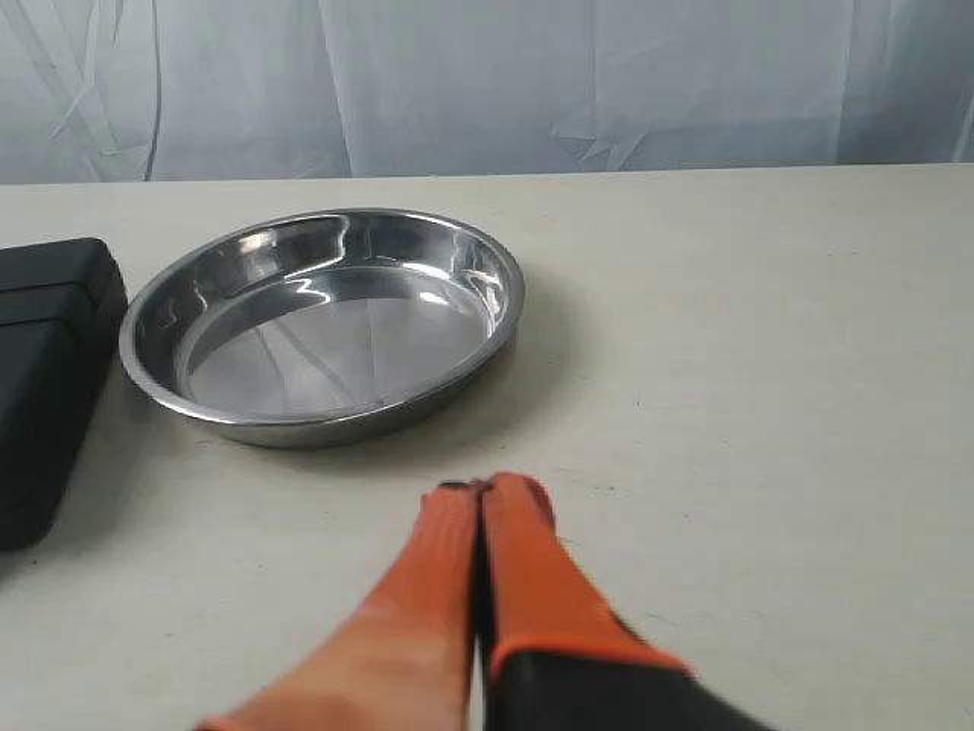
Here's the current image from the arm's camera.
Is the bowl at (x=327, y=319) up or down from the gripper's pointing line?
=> Down.
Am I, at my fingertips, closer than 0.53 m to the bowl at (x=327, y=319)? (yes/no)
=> Yes.
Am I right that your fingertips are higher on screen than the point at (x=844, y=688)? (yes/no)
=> Yes.
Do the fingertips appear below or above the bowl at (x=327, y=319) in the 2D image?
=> Below.
